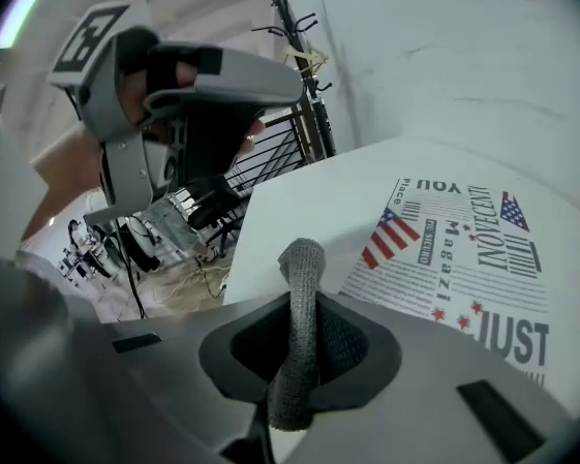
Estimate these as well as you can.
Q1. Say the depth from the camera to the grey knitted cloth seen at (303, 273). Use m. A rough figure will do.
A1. about 0.10 m

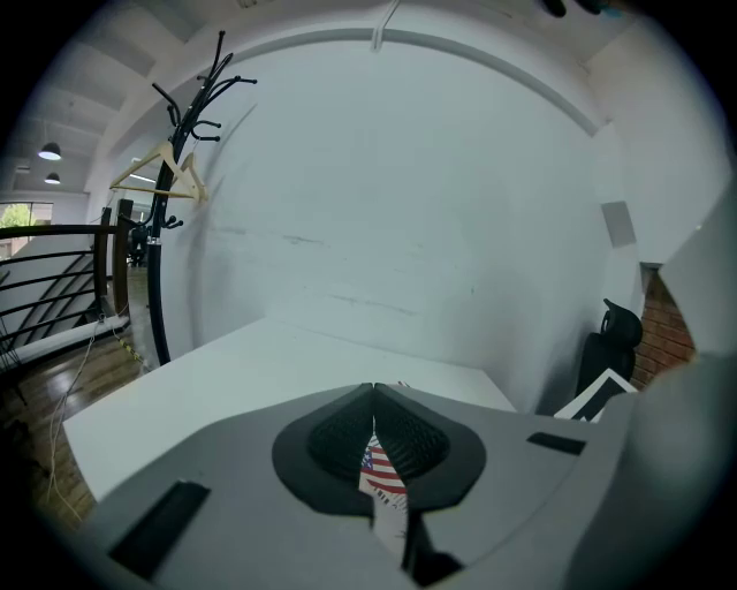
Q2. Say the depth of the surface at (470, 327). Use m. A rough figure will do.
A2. about 0.52 m

